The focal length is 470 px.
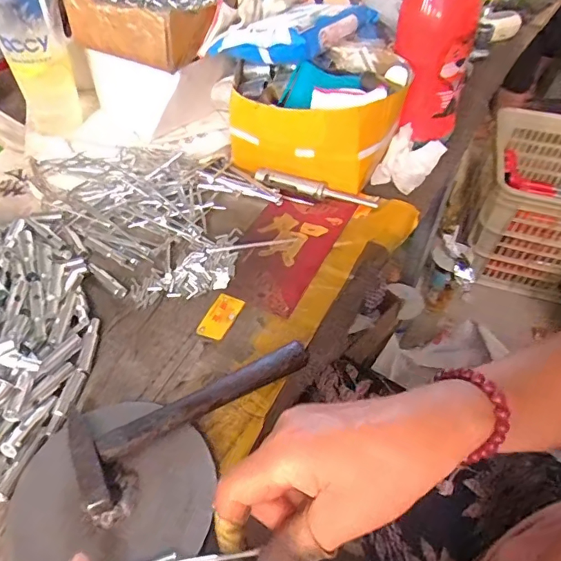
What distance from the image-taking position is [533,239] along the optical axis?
1.065 m

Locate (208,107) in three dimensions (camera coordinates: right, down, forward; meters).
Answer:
(-0.099, -0.236, 0.636)

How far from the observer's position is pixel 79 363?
14.02 inches

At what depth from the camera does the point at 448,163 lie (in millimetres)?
534

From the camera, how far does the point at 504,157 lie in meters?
1.278

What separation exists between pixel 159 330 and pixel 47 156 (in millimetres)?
315

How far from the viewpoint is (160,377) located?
358 millimetres

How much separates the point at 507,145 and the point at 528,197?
338 mm

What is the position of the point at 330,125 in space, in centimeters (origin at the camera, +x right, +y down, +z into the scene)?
(4.6, -14.4, 44.0)

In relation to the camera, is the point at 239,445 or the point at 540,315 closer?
the point at 239,445

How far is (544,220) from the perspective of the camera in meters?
1.029

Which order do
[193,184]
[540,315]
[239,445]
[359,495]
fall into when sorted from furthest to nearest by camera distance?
[540,315] > [193,184] > [239,445] > [359,495]

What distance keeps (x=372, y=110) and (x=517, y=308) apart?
0.937 metres

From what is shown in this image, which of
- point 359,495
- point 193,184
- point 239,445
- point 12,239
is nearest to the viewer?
point 359,495

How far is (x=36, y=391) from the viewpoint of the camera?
1.095ft

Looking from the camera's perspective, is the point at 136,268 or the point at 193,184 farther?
the point at 193,184

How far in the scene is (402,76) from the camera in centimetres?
48.6

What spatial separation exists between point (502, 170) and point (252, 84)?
1.051 m

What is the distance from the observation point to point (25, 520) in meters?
0.282

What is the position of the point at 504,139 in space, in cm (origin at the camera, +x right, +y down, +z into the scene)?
(58.3, -36.6, 124.9)

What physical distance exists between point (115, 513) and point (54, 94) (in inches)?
19.17

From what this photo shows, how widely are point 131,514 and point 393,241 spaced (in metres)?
0.325

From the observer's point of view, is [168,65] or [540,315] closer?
[168,65]
